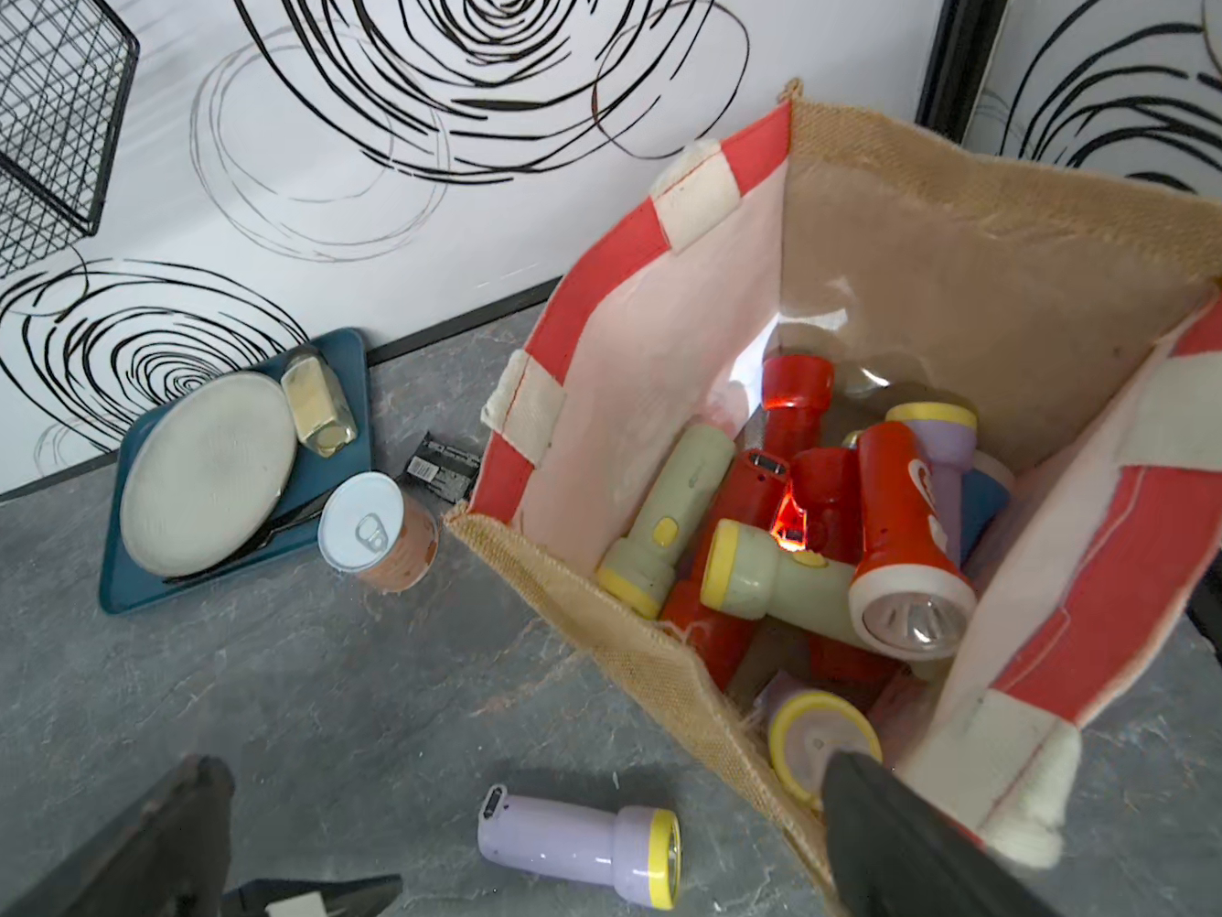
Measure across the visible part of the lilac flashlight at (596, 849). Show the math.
Real size ~ 12.2 cm
Opposite edges: (478, 831), (679, 862)
Size in pixels = sqrt((679 - 478)**2 + (862 - 831)**2) = 203 px
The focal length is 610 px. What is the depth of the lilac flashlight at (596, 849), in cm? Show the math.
Depth = focal length * real size / size in pixels = 610 * 12.2 / 203 = 36.7 cm
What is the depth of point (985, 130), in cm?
49.7
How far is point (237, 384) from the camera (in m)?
0.64
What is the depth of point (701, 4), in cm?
43.5
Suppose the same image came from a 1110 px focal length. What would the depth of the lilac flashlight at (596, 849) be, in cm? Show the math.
Depth = focal length * real size / size in pixels = 1110 * 12.2 / 203 = 66.7 cm
